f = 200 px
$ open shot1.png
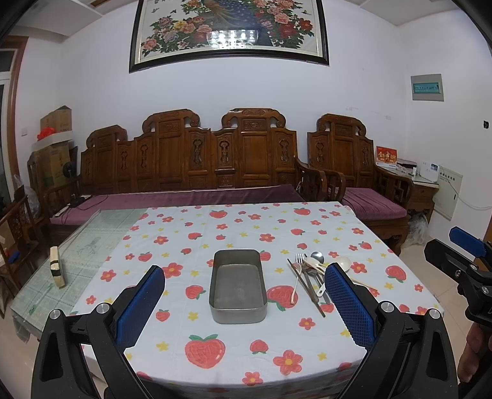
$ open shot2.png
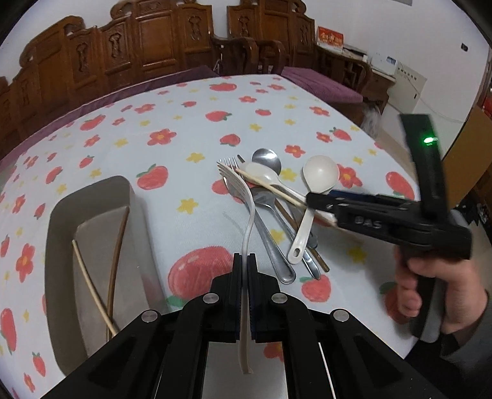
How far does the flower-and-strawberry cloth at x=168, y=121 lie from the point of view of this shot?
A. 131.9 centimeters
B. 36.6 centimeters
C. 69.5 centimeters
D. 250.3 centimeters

B. 36.6 centimeters

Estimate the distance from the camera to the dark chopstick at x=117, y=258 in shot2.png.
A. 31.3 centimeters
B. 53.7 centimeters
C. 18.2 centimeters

C. 18.2 centimeters

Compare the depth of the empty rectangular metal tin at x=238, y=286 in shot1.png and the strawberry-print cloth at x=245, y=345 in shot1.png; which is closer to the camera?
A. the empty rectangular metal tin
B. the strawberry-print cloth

B. the strawberry-print cloth

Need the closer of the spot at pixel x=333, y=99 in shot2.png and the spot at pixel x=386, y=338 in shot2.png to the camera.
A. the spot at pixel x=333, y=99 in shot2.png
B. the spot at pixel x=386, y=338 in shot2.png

B. the spot at pixel x=386, y=338 in shot2.png

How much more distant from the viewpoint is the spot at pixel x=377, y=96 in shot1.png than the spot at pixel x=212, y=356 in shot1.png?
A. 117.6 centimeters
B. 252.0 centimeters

A. 117.6 centimeters

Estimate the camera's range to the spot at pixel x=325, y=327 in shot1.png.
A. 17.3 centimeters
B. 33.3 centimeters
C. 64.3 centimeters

B. 33.3 centimeters

